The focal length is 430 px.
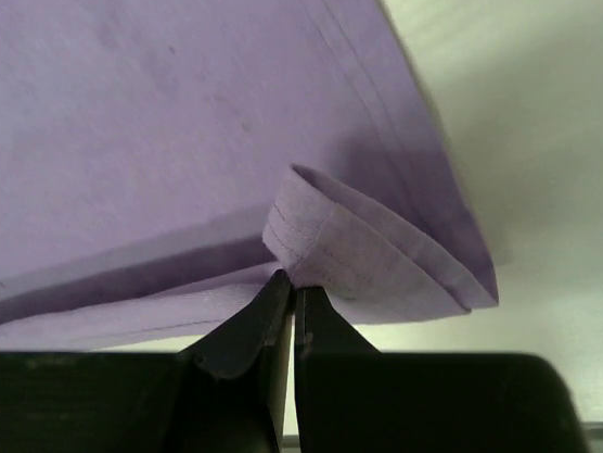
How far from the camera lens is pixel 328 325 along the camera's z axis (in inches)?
3.80

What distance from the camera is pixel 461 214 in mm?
161

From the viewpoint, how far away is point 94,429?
0.031 metres

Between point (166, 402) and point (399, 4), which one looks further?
point (399, 4)

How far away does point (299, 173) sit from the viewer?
0.440 feet

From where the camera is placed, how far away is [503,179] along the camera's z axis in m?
0.152

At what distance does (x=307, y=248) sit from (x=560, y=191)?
9.3cm

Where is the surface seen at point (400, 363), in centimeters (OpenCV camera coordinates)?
(0.8, 1.1, 3.4)

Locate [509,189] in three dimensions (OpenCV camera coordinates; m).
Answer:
(0.077, -0.014, 0.154)

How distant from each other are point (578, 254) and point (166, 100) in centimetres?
17.5

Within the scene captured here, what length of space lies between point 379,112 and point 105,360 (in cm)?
13.2

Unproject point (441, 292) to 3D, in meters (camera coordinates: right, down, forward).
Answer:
(0.056, 0.027, 0.168)

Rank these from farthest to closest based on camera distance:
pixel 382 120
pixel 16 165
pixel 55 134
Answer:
pixel 16 165 > pixel 55 134 > pixel 382 120

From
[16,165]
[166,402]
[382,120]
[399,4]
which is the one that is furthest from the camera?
[16,165]

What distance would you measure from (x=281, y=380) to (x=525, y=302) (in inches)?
4.97

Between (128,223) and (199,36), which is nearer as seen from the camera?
(199,36)

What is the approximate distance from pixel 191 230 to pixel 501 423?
197 mm

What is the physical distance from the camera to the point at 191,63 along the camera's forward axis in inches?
6.23

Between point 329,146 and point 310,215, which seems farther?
point 329,146

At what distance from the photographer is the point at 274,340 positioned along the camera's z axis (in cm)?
9.4

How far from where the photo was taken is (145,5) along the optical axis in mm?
150

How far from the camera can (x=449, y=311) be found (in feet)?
0.579

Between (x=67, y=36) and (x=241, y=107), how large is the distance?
72 millimetres
